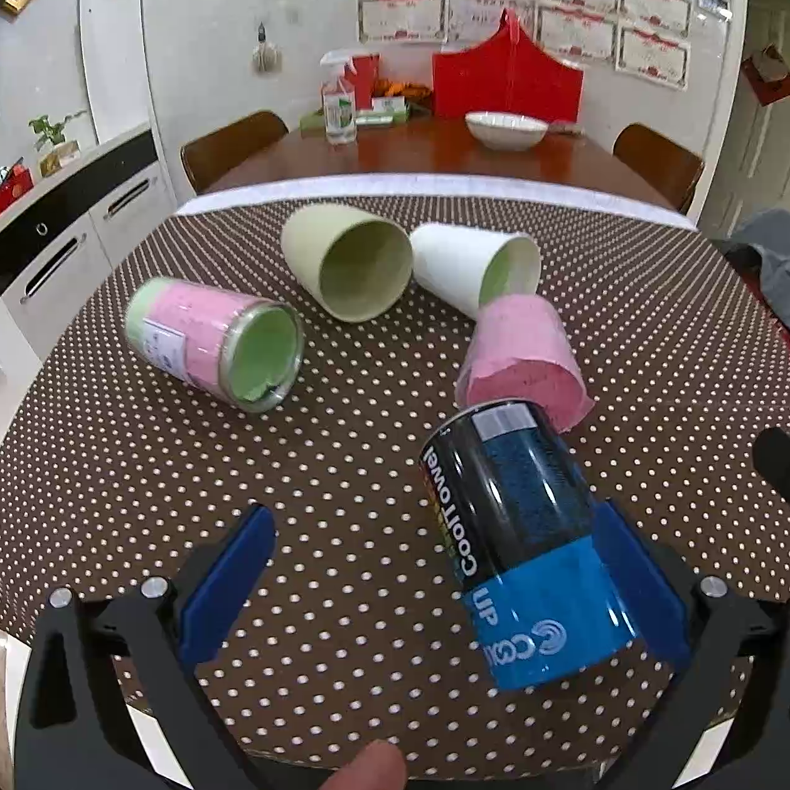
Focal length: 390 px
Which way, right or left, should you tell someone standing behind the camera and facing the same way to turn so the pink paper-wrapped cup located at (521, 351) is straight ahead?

right

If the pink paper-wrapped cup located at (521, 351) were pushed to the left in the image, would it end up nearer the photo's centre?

yes

